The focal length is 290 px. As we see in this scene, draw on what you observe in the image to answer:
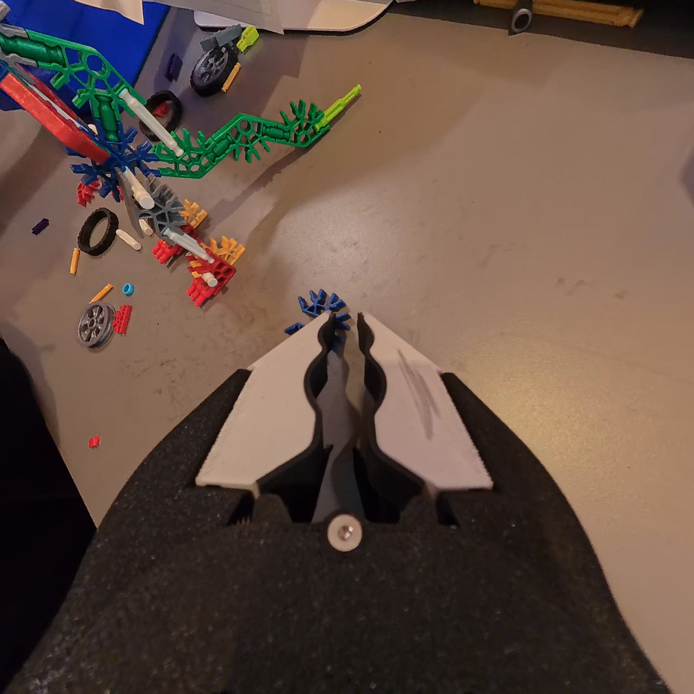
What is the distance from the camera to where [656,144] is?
0.122m

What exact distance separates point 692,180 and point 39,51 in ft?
0.846

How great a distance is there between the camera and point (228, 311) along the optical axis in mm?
192

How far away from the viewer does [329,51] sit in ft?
0.683

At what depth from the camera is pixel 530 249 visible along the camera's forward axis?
0.132 meters

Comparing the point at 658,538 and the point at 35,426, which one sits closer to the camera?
the point at 658,538

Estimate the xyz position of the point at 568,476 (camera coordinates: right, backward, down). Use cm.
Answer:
(8.4, -11.1, 4.9)

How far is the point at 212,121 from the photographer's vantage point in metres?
0.242

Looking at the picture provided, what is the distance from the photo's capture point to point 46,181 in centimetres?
33.3

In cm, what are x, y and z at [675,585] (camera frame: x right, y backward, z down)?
(10.7, -9.4, 7.7)

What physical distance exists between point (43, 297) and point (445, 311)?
371mm

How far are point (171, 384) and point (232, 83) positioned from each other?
251 millimetres

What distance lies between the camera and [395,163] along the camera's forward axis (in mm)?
169

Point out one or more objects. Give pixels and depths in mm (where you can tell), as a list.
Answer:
- bench (488, 225): 142 mm
- blue connector (317, 304)
- built model (124, 157): 147 mm
- loose wheel (95, 324): 232 mm

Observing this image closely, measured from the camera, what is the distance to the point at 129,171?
0.446ft

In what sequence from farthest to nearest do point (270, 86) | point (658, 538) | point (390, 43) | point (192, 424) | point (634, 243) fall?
point (270, 86)
point (390, 43)
point (634, 243)
point (658, 538)
point (192, 424)

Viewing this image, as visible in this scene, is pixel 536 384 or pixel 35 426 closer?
pixel 536 384

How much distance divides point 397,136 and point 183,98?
226mm
